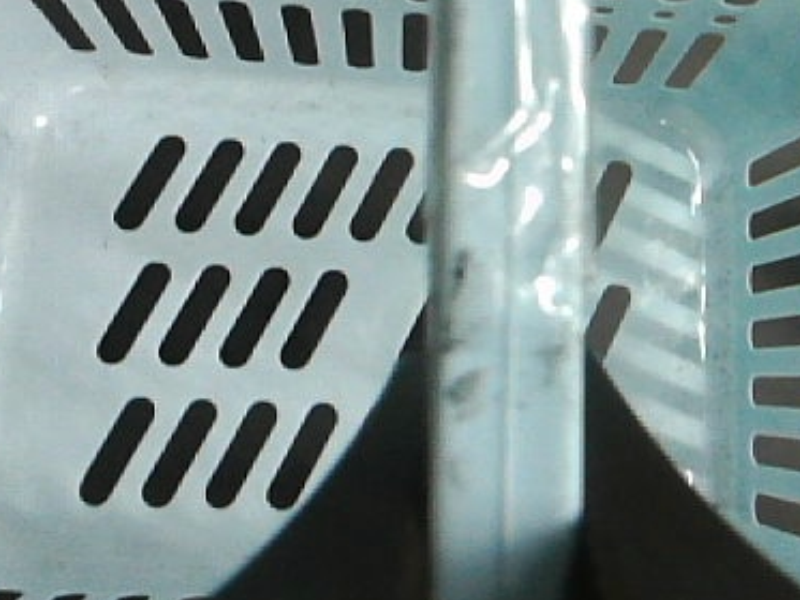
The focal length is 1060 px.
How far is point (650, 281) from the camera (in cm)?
33.3
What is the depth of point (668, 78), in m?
0.310
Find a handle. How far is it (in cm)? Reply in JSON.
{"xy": [511, 226], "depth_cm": 8.7}
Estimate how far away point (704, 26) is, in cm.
27.7
